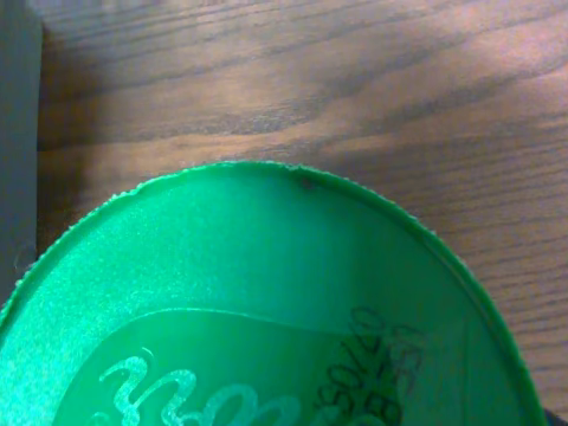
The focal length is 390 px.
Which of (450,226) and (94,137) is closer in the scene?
(450,226)

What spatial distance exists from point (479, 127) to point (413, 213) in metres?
0.043

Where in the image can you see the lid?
(253, 309)

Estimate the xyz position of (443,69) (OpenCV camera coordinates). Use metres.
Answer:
(0.062, -0.057, 0.156)

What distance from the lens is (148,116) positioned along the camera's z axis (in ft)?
0.526

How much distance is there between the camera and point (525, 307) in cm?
12.4

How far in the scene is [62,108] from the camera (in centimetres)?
16.6

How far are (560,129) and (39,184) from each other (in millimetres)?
201

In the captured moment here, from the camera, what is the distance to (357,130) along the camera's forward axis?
149mm

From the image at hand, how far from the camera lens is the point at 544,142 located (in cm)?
14.2

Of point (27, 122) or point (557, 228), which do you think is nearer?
point (557, 228)

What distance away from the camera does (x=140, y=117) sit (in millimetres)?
161

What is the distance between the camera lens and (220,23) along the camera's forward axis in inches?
6.90

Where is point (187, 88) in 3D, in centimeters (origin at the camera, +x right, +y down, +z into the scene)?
(-4.2, -5.4, 16.4)

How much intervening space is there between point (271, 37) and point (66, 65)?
99mm

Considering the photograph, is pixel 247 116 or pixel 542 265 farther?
pixel 247 116

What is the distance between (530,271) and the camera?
0.127 meters

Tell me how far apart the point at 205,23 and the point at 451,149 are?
0.122m
